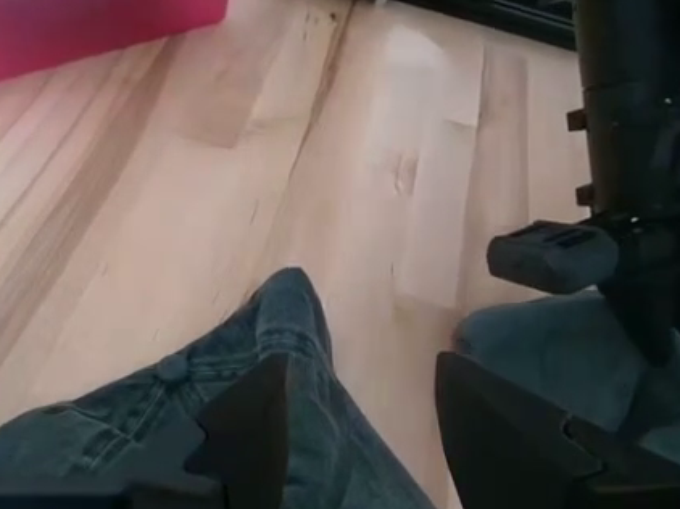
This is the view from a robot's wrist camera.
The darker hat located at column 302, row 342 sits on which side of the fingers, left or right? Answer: Left
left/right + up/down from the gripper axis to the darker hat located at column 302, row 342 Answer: Left 1.9 cm, down 5.5 cm
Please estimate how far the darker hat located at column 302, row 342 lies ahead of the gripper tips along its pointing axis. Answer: 13.2 cm
